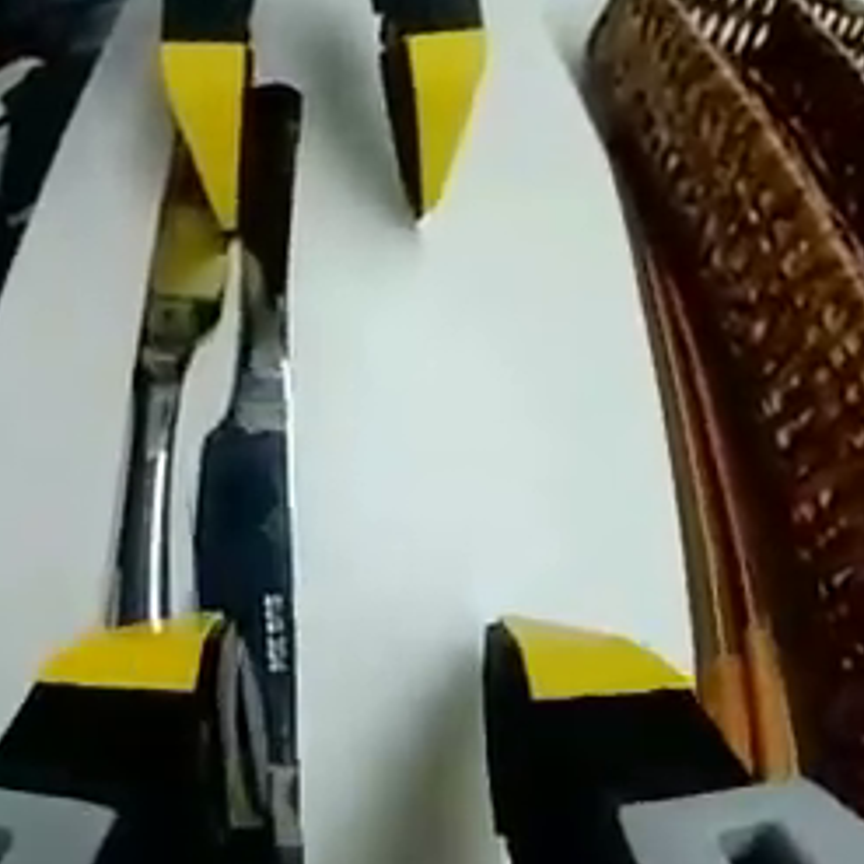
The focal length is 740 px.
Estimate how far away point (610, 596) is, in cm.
14.5
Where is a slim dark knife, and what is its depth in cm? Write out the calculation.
Pixel: (246, 568)
Endpoints: (197, 523), (288, 522)
Apparent size = sqrt((288 - 197)^2 + (523 - 522)^2) = 91 px
Real size ≈ 1.9 cm
Depth = focal length * real size / apparent size = 740 * 1.9 / 91 = 15.5 cm
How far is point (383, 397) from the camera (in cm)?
17.4
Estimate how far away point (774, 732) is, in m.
0.122
